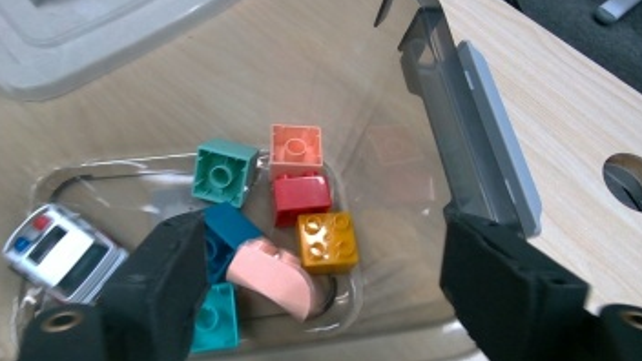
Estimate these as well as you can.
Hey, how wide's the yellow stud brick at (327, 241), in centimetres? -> 3.3
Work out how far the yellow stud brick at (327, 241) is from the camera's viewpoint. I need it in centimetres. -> 22.8
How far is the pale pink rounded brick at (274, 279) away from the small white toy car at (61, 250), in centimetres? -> 10.6
